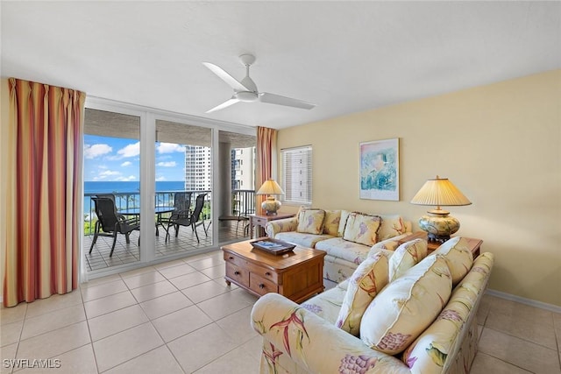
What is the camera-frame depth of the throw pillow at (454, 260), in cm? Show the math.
Edge pixels: (443, 242), (467, 274)
Actual size across the line of sight ≈ 24.7 cm
Apparent size = √((467 − 443)² + (274 − 242)²) = 40 px
Focal length ≈ 240 px
Depth = focal length × actual size / apparent size = 240 × 24.7 / 40 = 148.2 cm
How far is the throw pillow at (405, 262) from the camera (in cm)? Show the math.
Edge pixels: (388, 270), (426, 240)
Actual size across the line of sight ≈ 29.1 cm
Apparent size = √((426 − 388)² + (270 − 240)²) = 48 px
Depth = focal length × actual size / apparent size = 240 × 29.1 / 48 = 145.5 cm
